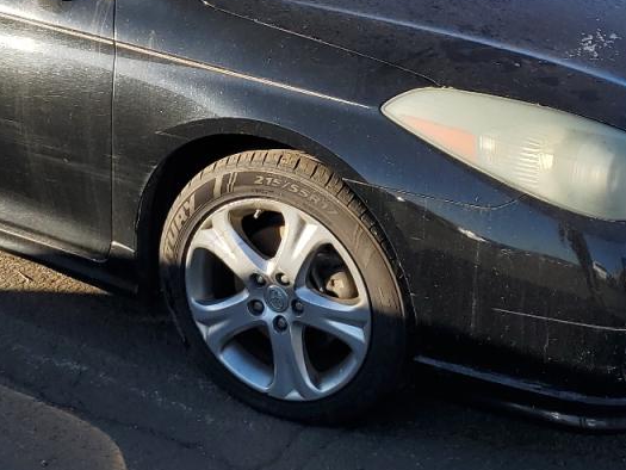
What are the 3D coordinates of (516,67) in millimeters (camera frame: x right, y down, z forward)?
(490, -406, 2934)

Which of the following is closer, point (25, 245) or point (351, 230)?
point (351, 230)

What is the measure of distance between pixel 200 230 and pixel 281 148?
0.32 metres

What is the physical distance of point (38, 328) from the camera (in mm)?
3670

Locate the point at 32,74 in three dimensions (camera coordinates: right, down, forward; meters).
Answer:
(-0.78, -0.45, 3.30)

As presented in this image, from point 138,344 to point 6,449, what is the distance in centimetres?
64

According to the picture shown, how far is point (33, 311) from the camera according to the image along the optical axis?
377 centimetres

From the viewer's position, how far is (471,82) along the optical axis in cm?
287

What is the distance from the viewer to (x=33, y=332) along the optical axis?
12.0 ft

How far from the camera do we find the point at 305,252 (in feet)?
9.86

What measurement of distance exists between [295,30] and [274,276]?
24.6 inches

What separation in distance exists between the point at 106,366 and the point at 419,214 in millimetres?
1147

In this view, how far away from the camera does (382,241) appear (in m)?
2.90

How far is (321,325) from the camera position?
3033mm

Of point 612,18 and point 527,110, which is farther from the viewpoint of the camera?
point 612,18

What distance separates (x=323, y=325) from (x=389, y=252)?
0.27m

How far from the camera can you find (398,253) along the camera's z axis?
9.42 feet

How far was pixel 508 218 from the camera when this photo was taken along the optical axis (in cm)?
275

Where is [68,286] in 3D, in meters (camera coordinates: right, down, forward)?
(-0.80, 0.17, 3.94)

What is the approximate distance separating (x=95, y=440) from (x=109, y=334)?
1.92ft

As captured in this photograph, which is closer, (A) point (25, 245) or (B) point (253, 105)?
(B) point (253, 105)
